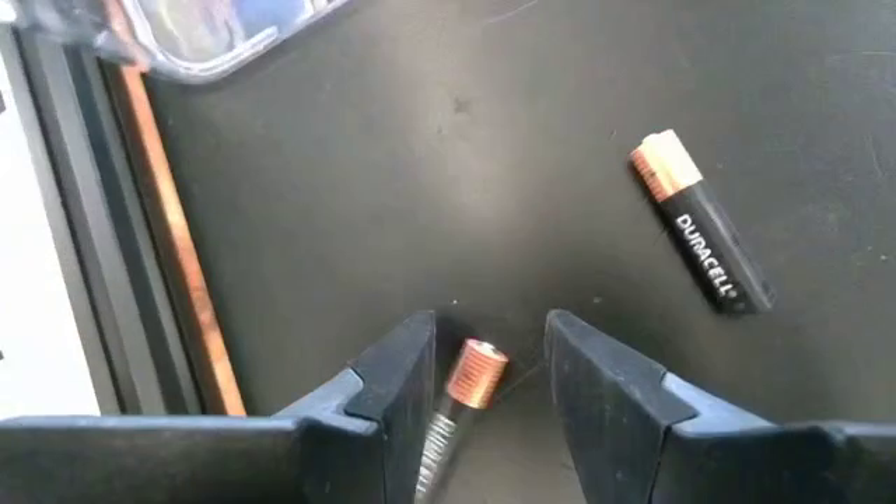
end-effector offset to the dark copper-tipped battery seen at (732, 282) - right: 5 centimetres, up: 2 centimetres and back: 1 centimetre
